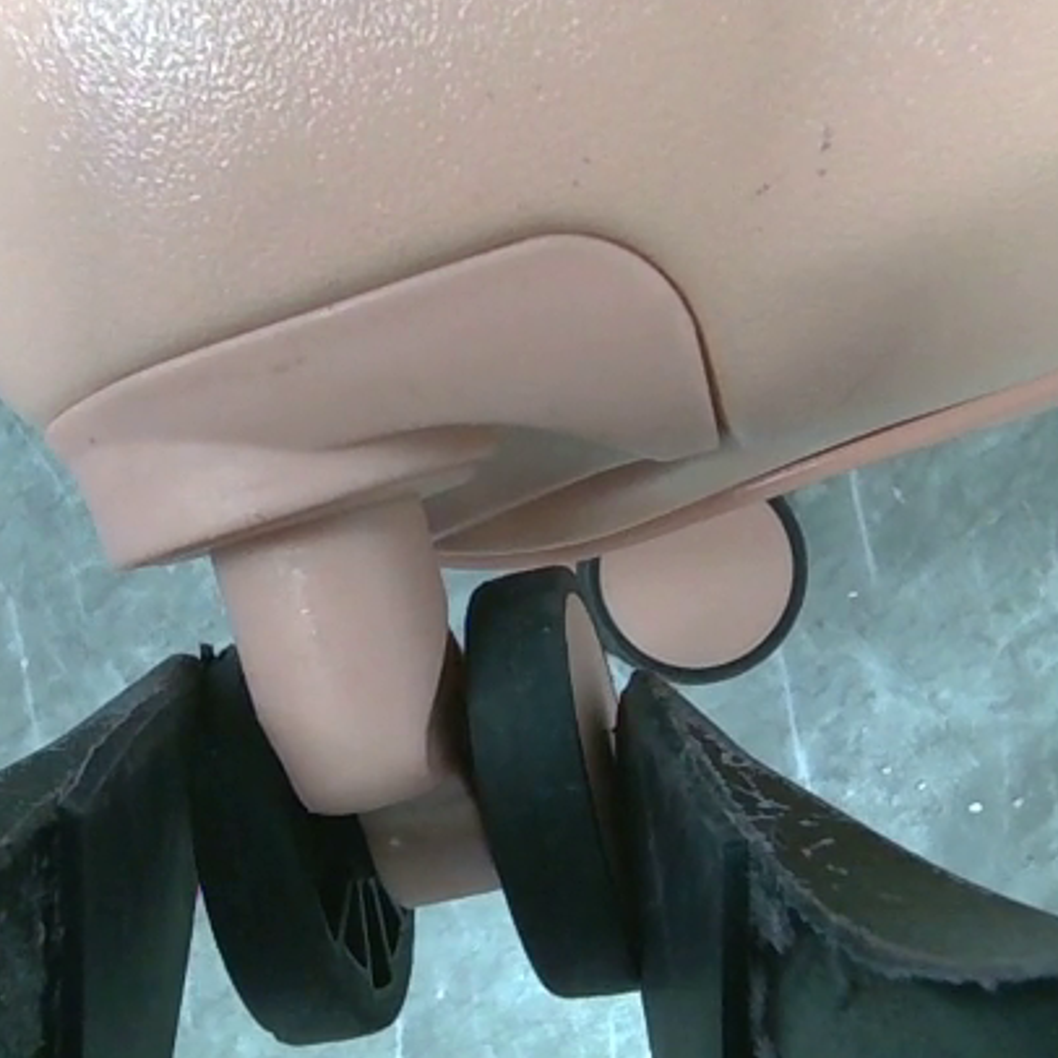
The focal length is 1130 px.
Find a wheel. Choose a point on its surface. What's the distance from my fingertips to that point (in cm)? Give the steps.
Where the fingertips would meet: pixel (422, 686), depth ≈ 14.9 cm
Wheel: pixel (314, 926), depth ≈ 11.9 cm
Forward = object depth − fingertip depth = 11.9 − 14.9 = -3.0 cm
Right of the fingertips ≈ -1.0 cm
Down from the fingertips ≈ 2.2 cm
Straight-line distance = √(forward² + right² + down²) = √((-3.0)² + (-1.0)² + 2.2²) = 3.9 cm
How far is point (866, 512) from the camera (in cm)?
30.5
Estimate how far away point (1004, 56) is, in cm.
7.4
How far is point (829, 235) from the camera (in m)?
0.081
